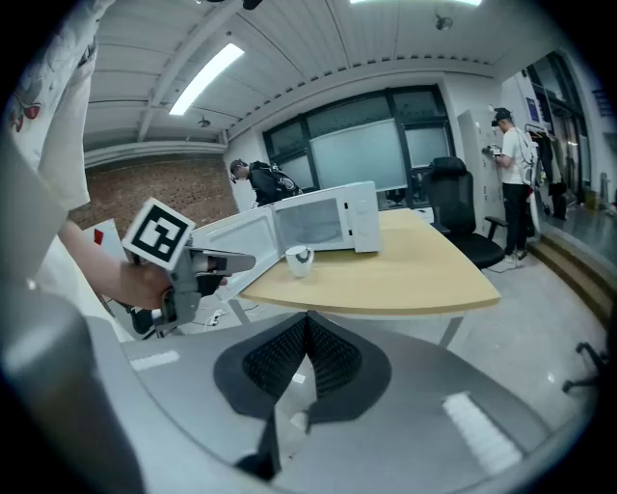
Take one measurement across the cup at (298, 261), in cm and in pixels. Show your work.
Actual size ≈ 8.7 cm
Edge pixels: (286, 261), (312, 261)
Size in the image = 312 - 286 = 26 px
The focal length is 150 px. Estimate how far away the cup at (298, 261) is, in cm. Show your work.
Depth = focal length × actual size / size in the image = 150 × 8.7 / 26 = 50.2 cm
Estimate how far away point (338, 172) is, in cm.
247.6
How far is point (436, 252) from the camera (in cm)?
39.2
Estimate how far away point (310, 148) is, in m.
2.479
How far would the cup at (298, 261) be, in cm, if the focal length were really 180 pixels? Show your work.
Depth = focal length × actual size / size in the image = 180 × 8.7 / 26 = 60.2 cm
